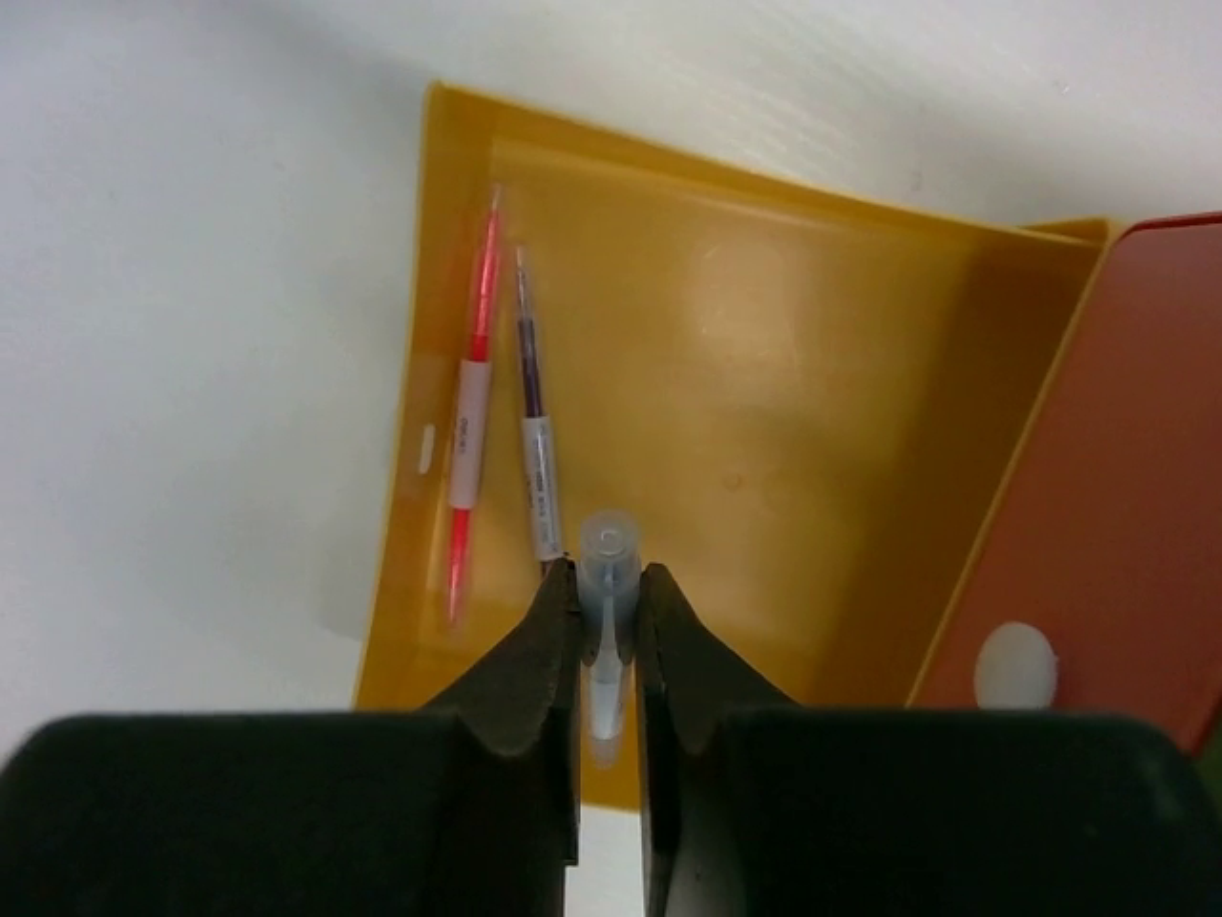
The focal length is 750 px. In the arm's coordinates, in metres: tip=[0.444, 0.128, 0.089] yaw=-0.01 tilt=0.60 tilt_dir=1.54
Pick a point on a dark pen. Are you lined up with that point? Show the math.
Dark pen: pixel (535, 430)
Going straight down, the gripper lands at: (610, 577)
Gap right in the picture: about -0.023 m
Gap up in the picture: about 0.010 m
Picture right, in the arm's axes = (cos(yaw), sin(yaw)) = (cos(-0.01), sin(-0.01)) = (1.000, -0.010)
Picture up, in the arm's axes = (-sin(yaw), cos(yaw)) = (0.010, 1.000)
Move = gap right * picture right + gap up * picture up = -0.023 * (1.000, -0.010) + 0.010 * (0.010, 1.000) = (-0.023, 0.010) m
Goal = tip + move = (0.444, 0.128) + (-0.023, 0.010) = (0.421, 0.138) m
Length of the move = sqrt((-0.023)^2 + 0.010^2) = 0.025 m
Lined up (within 0.02 m)? 0.025 >= 0.02, so no
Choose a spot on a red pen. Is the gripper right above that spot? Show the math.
Red pen: pixel (468, 449)
Going straight down, the gripper lands at: (610, 577)
Gap right in the picture: about -0.045 m
Gap up in the picture: about 0.004 m
Picture right, in the arm's axes = (cos(yaw), sin(yaw)) = (cos(-0.01), sin(-0.01)) = (1.000, -0.010)
Picture up, in the arm's axes = (-sin(yaw), cos(yaw)) = (0.010, 1.000)
Move = gap right * picture right + gap up * picture up = -0.045 * (1.000, -0.010) + 0.004 * (0.010, 1.000) = (-0.045, 0.004) m
Goal = tip + move = (0.444, 0.128) + (-0.045, 0.004) = (0.399, 0.132) m
Length of the move = sqrt((-0.045)^2 + 0.004^2) = 0.045 m
Lined up (within 0.02 m)? 0.045 >= 0.02, so no
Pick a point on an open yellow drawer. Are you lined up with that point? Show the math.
Open yellow drawer: pixel (802, 363)
Going straight down, the gripper lands at: (610, 577)
Gap right in the picture: about 0.062 m
Gap up in the picture: about 0.030 m
Picture right, in the arm's axes = (cos(yaw), sin(yaw)) = (cos(-0.01), sin(-0.01)) = (1.000, -0.010)
Picture up, in the arm's axes = (-sin(yaw), cos(yaw)) = (0.010, 1.000)
Move = gap right * picture right + gap up * picture up = 0.062 * (1.000, -0.010) + 0.030 * (0.010, 1.000) = (0.062, 0.029) m
Goal = tip + move = (0.444, 0.128) + (0.062, 0.029) = (0.506, 0.157) m
Length of the move = sqrt(0.062^2 + 0.029^2) = 0.068 m
Lined up (within 0.02 m)? 0.068 >= 0.02, so no
